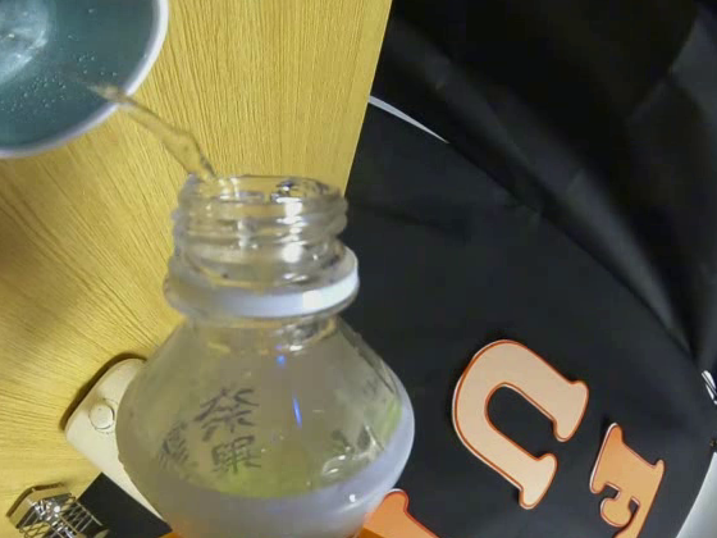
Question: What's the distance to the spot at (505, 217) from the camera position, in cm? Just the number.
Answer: 101.0

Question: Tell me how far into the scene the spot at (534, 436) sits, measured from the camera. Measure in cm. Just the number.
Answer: 72.6

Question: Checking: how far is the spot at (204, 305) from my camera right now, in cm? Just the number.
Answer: 6.6

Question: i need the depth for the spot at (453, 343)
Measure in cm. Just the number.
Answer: 78.1

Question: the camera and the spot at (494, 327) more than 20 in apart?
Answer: Yes

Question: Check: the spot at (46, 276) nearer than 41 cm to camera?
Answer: Yes

